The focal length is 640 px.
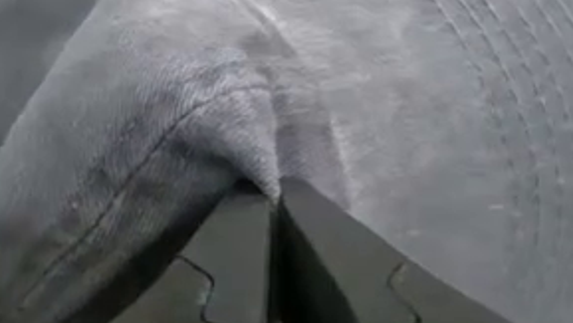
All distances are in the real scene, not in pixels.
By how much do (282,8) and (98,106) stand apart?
0.144 ft

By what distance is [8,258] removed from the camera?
0.330 feet

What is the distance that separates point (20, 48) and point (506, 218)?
102 millimetres

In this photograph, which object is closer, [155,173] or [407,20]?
[155,173]

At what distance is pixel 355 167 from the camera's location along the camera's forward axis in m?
0.121

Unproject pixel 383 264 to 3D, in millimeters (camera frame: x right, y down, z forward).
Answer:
(11, 11, 76)

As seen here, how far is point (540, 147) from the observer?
0.462ft

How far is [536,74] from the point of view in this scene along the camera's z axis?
0.463 feet

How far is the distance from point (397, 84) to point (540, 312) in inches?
2.34

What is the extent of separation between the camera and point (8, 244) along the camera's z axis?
100mm

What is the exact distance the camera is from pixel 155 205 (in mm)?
99

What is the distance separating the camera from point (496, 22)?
5.51 inches

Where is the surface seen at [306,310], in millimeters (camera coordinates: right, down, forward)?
(2, 19, 84)

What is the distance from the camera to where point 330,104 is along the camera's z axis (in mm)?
119

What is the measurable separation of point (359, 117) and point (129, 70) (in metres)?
0.046

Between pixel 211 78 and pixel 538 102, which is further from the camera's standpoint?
pixel 538 102

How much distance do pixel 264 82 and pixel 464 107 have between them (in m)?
0.048

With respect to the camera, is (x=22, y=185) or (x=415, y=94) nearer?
(x=22, y=185)

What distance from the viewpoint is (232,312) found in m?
0.064

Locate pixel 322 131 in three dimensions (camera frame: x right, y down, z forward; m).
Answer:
(0.006, -0.006, 0.116)
